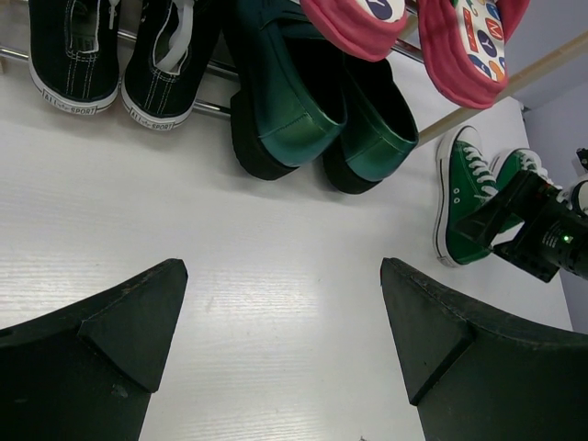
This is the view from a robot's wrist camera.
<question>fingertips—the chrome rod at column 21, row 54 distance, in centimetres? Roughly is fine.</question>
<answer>34 centimetres</answer>
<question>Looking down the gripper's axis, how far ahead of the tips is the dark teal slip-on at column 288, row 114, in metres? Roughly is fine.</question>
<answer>0.20 metres</answer>
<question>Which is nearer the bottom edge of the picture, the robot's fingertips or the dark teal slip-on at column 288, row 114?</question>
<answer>the robot's fingertips</answer>
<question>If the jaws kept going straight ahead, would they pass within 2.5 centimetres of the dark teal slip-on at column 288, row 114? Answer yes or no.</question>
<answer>no</answer>
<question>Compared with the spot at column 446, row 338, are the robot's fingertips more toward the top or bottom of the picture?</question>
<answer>top</answer>
